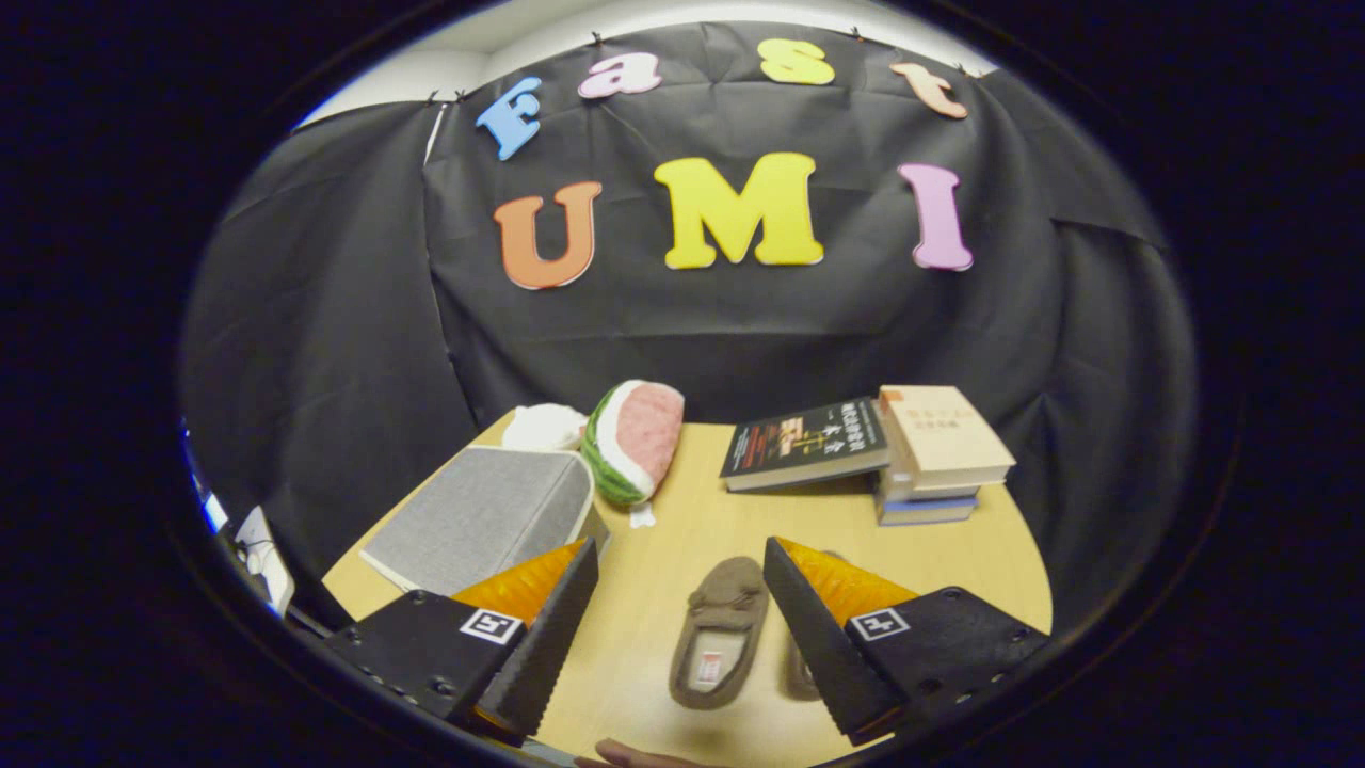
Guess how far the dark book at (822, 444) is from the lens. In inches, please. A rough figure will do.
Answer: 19
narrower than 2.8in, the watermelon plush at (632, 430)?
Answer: Nope
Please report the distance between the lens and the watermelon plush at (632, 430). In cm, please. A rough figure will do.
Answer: 53
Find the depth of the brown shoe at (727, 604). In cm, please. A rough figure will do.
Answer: 31
